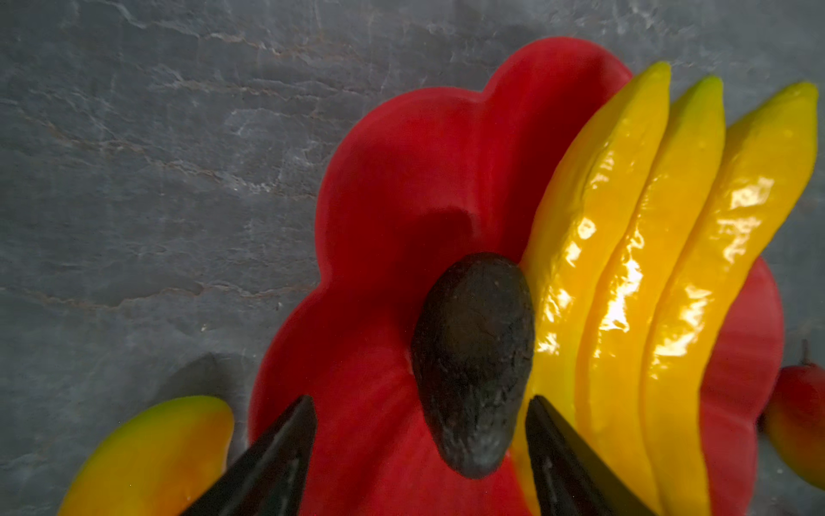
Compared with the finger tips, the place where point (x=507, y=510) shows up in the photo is lower.
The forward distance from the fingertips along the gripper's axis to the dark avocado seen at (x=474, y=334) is 0.024m.
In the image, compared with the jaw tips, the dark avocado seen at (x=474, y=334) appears higher.
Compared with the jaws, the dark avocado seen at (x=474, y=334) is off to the right.
